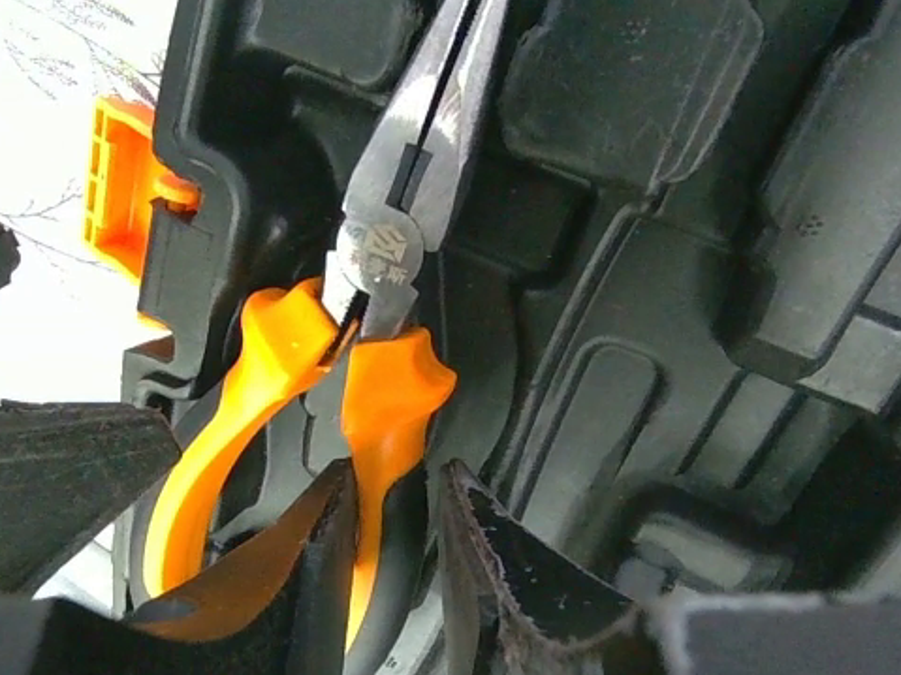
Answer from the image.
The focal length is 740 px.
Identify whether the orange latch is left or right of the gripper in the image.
left
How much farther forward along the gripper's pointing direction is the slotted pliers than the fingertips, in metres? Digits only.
0.024
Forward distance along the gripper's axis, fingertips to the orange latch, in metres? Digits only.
0.066
